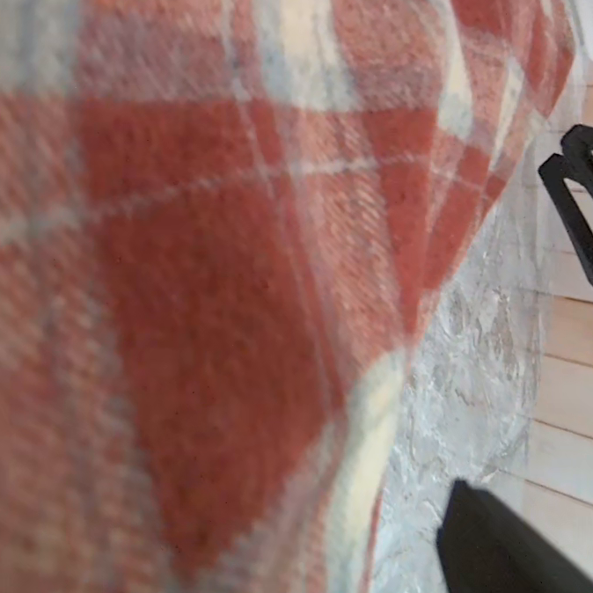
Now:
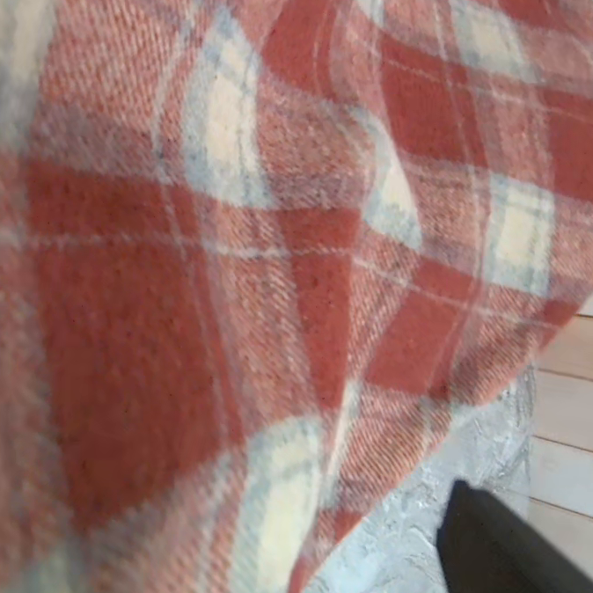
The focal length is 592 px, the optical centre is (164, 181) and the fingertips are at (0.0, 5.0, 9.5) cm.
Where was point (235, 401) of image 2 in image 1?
[333, 356]
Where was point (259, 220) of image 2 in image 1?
[343, 125]
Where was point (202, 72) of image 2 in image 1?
out of view
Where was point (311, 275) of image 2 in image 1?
[399, 188]
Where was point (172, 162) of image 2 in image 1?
[248, 70]
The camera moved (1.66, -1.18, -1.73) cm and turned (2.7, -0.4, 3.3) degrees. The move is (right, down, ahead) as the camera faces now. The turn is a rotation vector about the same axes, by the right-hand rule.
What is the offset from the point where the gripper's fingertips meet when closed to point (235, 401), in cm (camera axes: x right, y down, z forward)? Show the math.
Same point in image 1: (333, 356)
Lens distortion: small
With the camera's turn undone = (333, 356) rotated by (-2.7, 0.4, -3.3) degrees = (351, 377)
Parallax in x = 351 − 235 = 116 px
Pixels from centre = 351 − 164 = 187 px
Depth = (focal length × move right − pixels from centre × move ahead) / parallax = (592 × 1.66 − 187 × (-1.73)) / 116 = (982.72 − (-323.51)) / 116 = 1306.23 / 116 = 11.3 cm
Right of the camera ≈ 1.3 cm
Down from the camera ≈ 3.9 cm
From the fingertips = (right, down, depth) − fingertips = (1.3, 3.9, 11.3) − (0.0, 5.0, 9.5) = (1.3, -1.1, 1.8) cm
Between the fingers? no
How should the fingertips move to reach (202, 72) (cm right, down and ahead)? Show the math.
Same point in image 1: out of view, so can't triangulate
Estimated depth ≈ 13.3 cm
Right of the camera ≈ 0.9 cm
Down from the camera ≈ -2.3 cm
From the fingertips = (right, down, depth) − fingertips = (0.9, -2.3, 13.3) − (0.0, 5.0, 9.5) = (0.9, -7.3, 3.8) cm
Between the fingers? no
